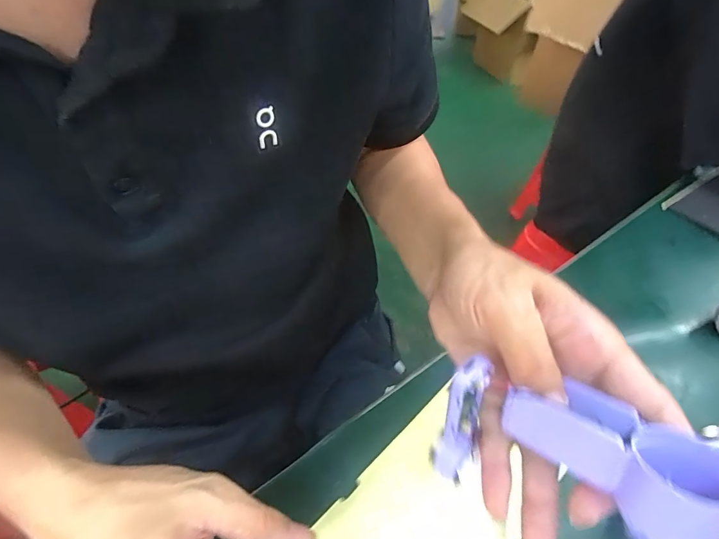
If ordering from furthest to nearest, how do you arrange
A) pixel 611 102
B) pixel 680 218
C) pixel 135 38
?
1. pixel 611 102
2. pixel 680 218
3. pixel 135 38

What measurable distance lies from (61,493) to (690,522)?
285 mm

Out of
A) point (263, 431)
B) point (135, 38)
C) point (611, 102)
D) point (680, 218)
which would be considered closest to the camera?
point (135, 38)

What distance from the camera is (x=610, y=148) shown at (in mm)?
686

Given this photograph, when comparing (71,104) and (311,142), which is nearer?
(71,104)

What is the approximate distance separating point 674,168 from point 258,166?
611 millimetres

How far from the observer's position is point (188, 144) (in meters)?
0.228

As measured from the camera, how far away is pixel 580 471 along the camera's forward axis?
17.6 centimetres

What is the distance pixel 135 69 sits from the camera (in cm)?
15.8

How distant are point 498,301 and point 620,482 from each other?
0.304 ft

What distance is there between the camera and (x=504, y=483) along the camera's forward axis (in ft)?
0.633

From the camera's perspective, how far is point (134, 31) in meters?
0.155

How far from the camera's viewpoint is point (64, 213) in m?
0.211

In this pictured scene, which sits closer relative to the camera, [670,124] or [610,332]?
[610,332]

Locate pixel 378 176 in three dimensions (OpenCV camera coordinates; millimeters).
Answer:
(18, -85, 370)

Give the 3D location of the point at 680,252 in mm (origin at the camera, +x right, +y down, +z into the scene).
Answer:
(382, -19, 469)

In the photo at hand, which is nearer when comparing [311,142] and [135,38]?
[135,38]

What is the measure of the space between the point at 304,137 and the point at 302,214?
0.205ft

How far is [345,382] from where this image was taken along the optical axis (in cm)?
43.0

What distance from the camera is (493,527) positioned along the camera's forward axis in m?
0.254

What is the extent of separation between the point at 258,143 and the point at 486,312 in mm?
173

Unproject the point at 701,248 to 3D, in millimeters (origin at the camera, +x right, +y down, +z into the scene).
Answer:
(405, -24, 467)

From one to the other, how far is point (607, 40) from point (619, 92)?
0.087 m
